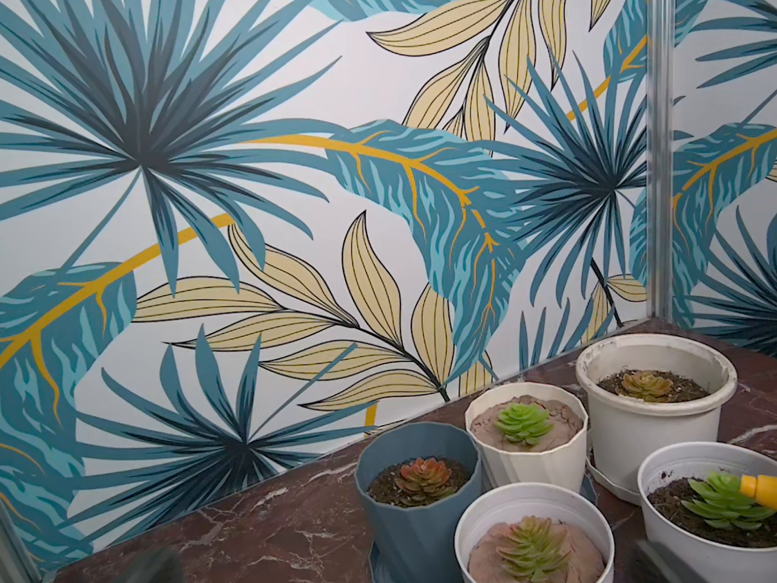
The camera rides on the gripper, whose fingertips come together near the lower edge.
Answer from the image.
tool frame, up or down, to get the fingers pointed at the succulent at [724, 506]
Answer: down
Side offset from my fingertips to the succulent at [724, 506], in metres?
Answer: right 0.274 metres
